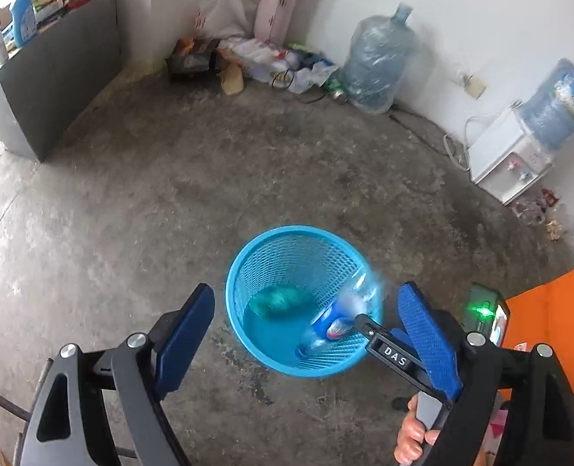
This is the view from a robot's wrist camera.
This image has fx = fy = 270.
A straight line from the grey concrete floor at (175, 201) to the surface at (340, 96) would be 29.5 inches long.
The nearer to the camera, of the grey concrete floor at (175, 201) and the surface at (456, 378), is the surface at (456, 378).
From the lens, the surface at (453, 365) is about 2.5 inches away.
